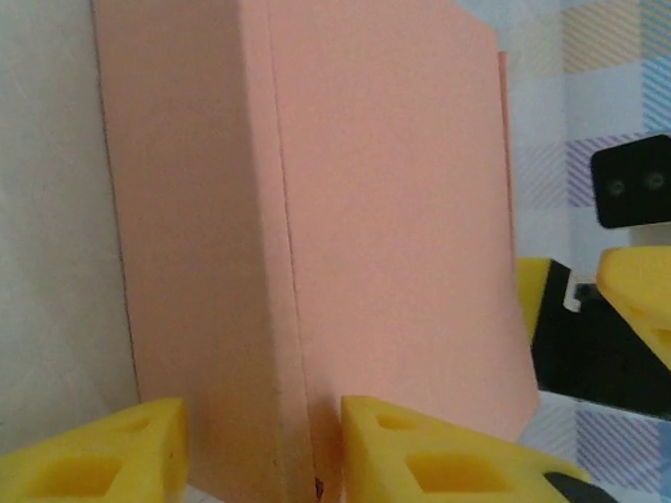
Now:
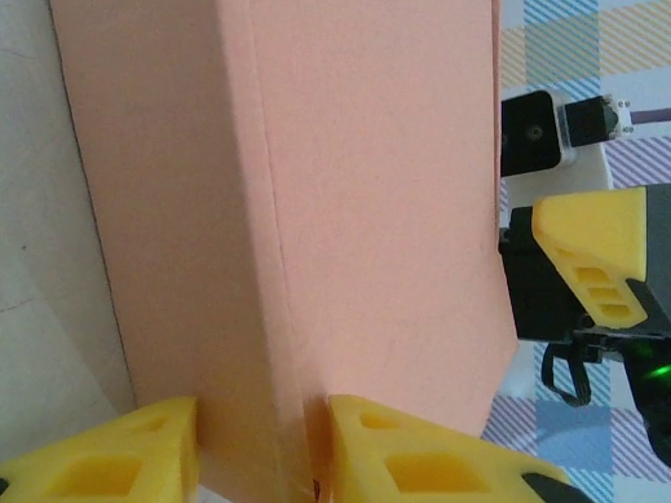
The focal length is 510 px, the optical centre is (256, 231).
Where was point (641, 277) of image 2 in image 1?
out of view
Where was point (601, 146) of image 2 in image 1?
out of view
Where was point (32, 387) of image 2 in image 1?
out of view
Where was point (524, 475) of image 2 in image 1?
on the gripper
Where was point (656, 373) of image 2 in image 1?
out of view
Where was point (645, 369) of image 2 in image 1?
out of view
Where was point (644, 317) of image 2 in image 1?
out of view
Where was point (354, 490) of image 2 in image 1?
on the gripper
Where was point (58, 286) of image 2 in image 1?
out of view
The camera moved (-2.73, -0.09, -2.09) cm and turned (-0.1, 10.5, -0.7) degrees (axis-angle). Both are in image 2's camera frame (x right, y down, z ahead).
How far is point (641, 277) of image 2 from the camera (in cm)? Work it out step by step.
In image 1: out of view, so can't triangulate
Depth by eye ≈ 16.8 cm
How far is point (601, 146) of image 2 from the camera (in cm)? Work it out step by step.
In image 1: out of view, so can't triangulate
Depth by eye ≈ 25.2 cm
